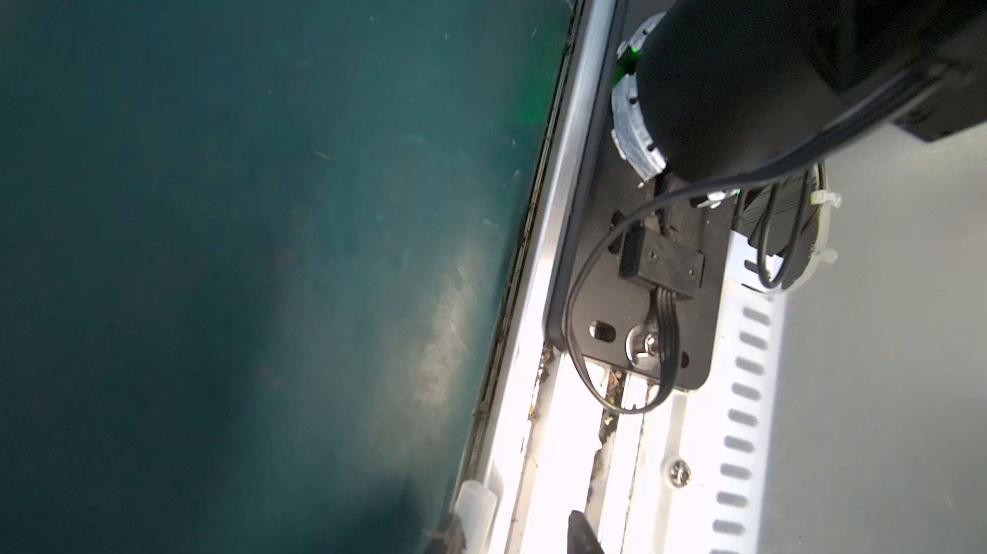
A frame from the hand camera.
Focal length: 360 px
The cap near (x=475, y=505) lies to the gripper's left.
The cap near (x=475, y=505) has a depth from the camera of 0.111 m.
